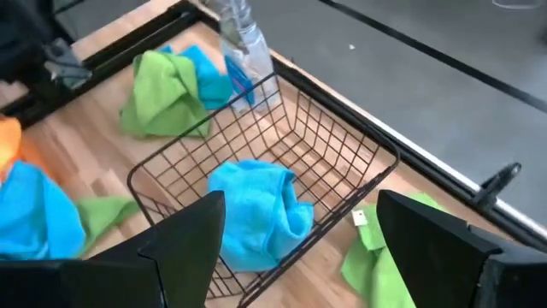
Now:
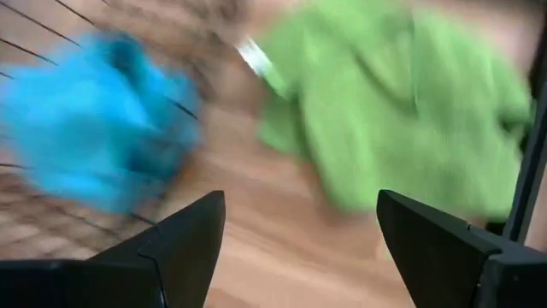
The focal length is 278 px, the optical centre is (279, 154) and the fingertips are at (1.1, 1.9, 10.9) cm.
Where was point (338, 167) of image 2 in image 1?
out of view
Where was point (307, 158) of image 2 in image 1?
[367, 303]
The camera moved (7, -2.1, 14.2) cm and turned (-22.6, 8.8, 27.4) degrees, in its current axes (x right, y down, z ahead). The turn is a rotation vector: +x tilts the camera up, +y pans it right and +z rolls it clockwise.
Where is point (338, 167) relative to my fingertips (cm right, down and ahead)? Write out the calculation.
In image 1: out of view, so can't triangulate
Depth by eye ≈ 26.0 cm
Right of the camera = (x − centre x) × depth ÷ focal length = (338 − 279) × 26.0 ÷ 278 = 5.5 cm
Down from the camera = (y − centre y) × depth ÷ focal length = (167 − 154) × 26.0 ÷ 278 = 1.2 cm
From the fingertips = (right, down, depth) − fingertips = (5.5, 1.2, 26.0) − (1.1, 1.9, 10.9) = (4.4, -0.7, 15.1) cm
Is that point where the fingertips would close? no
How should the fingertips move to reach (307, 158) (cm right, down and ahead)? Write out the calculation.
In image 1: (367, 303)
Lens distortion: small
Corrected for the turn = (367, 303) rotated by (22.6, -8.8, -27.4) degrees = (344, 143)
Shift in x = 344 − 307 = 37 px
Pixels from centre = 344 − 279 = 65 px
Depth = (focal length × move right − pixels from centre × move ahead) ÷ shift = (278 × 7 − 65 × 14.2) ÷ 37 = (1946 − 923) ÷ 37 = 1023 ÷ 37 = 27.6 cm
Right of the camera = (x − centre x) × depth ÷ focal length = (307 − 279) × 27.6 ÷ 278 = 2.8 cm
Down from the camera = (y − centre y) × depth ÷ focal length = (158 − 154) × 27.6 ÷ 278 = 0.4 cm
From the fingertips = (right, down, depth) − fingertips = (2.8, 0.4, 27.6) − (1.1, 1.9, 10.9) = (1.7, -1.5, 16.7) cm
Is that point where the fingertips would close? no
